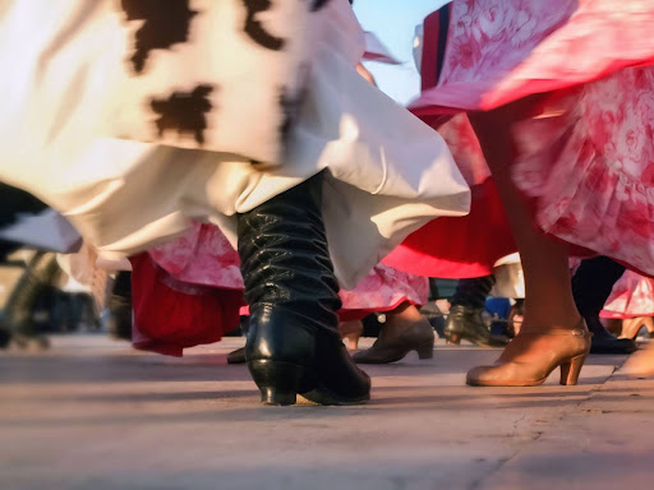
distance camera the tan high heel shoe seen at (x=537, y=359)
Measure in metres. 2.38m
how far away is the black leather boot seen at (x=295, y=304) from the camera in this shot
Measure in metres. 1.89m
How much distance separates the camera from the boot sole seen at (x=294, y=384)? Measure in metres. 1.89m
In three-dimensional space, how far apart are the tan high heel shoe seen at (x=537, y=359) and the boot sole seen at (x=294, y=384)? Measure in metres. 0.63m
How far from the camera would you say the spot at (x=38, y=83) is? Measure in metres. 1.77m
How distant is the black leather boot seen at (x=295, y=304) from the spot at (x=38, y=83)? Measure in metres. 0.45m
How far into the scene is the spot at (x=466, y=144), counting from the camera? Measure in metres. 2.65m
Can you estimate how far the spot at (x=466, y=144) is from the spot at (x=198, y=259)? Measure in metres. 0.62m
